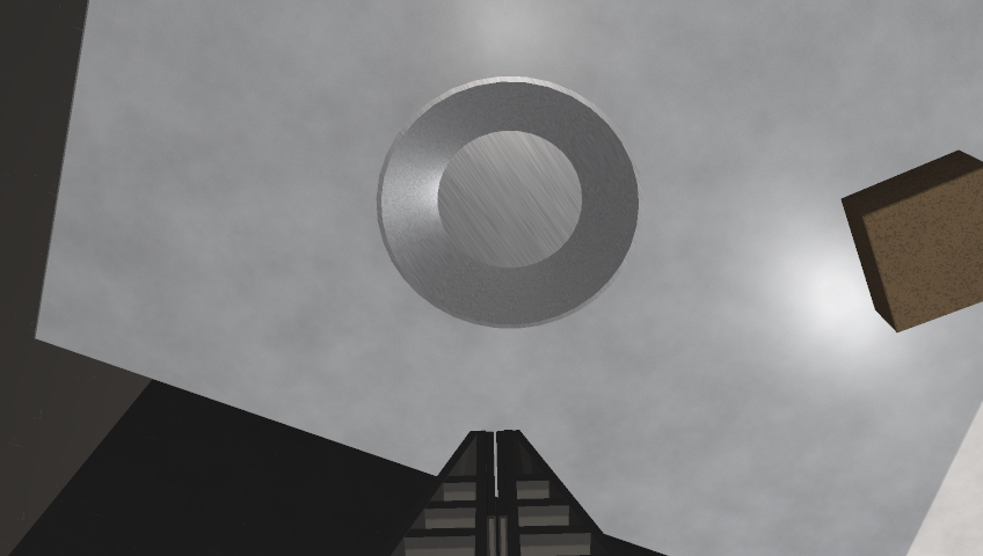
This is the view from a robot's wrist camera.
Q1. which way to nudge the arm for the box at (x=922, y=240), left or right
A. right
B. left
A1. A. right

Q2. Do you know how far the fingertips are from the plate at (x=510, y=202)?
A. 0.289 m
B. 0.170 m
A2. A. 0.289 m

Q3. What translation of the gripper, in its own frame, lands the fingertips on the surface at (x=444, y=150)?
A. right 0.026 m, then up 0.008 m, then forward 0.284 m
B. left 0.026 m, then up 0.008 m, then forward 0.284 m
A3. B. left 0.026 m, then up 0.008 m, then forward 0.284 m

